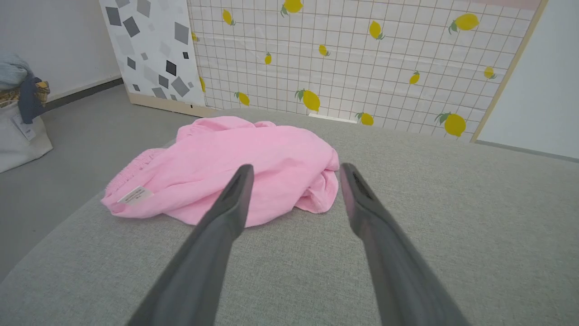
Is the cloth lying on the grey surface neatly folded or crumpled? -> Loosely crumpled
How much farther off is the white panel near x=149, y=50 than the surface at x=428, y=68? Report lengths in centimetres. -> 31.1
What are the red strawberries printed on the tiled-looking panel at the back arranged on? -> The fruits printed on that panel are yellow lemons, not red strawberries, and they are on a white grid background.
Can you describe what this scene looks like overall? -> A crumpled pink cloth lies on a grey surface, with two dark gripper fingers reaching in from the bottom of the view. Behind it stand pale panels, one with a lemon pattern and one with grey squares. A whitish bag-like item is partly visible at the left edge.
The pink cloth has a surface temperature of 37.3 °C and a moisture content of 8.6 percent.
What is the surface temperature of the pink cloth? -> The pink cloth's surface temperature is 37.3 °C.
